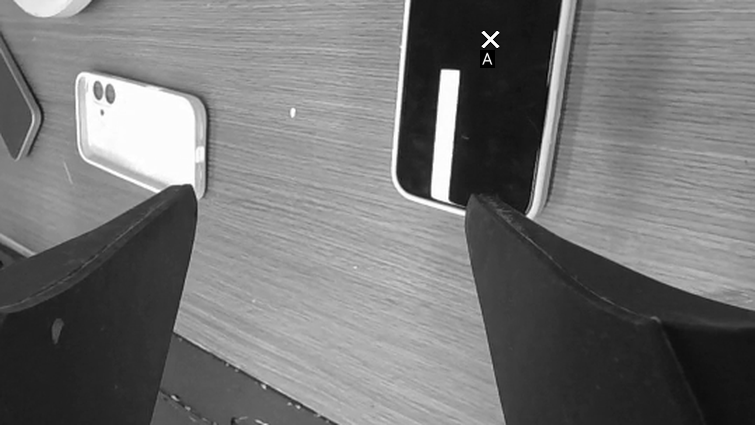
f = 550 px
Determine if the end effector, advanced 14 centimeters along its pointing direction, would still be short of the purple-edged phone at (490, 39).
no
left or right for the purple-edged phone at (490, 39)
right
